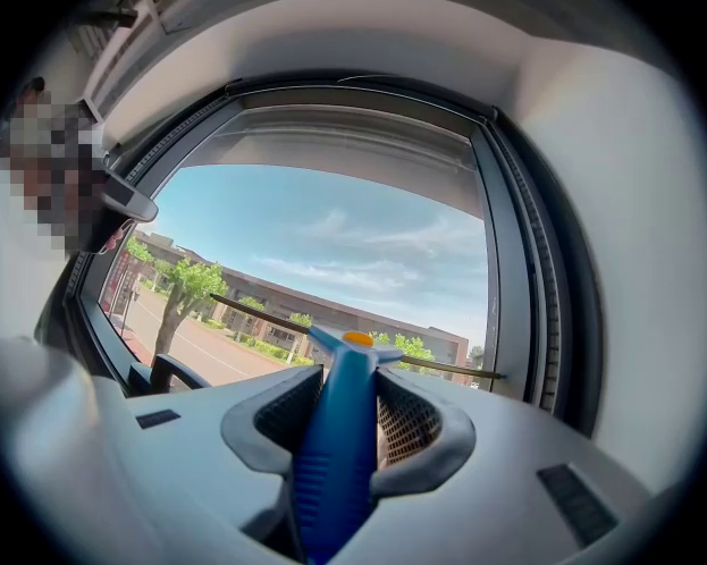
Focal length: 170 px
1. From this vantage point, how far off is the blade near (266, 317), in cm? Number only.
15.2
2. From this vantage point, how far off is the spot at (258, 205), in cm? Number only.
41.4
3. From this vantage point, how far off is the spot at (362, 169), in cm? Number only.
41.8
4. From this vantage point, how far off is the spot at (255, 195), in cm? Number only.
42.6
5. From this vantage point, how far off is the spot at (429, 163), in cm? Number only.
40.9
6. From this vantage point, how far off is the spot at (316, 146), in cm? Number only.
45.1
